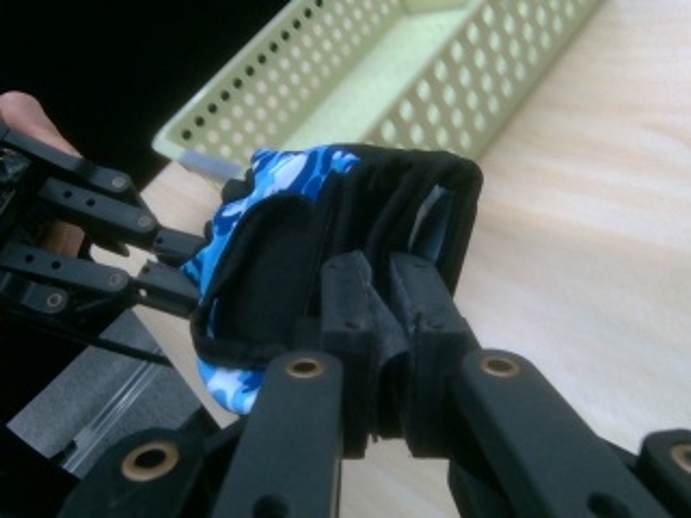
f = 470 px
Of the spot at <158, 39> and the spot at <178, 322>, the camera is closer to the spot at <178, 322>.
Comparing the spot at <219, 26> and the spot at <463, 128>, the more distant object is the spot at <219, 26>.
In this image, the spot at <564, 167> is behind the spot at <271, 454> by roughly 20.3 cm.
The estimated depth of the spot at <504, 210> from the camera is 25.6 cm.
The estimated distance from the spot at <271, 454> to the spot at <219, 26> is 108.5 cm.
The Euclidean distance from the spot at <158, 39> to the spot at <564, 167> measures 92.8 cm.
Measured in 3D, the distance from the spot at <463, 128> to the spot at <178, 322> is 23.5 cm.
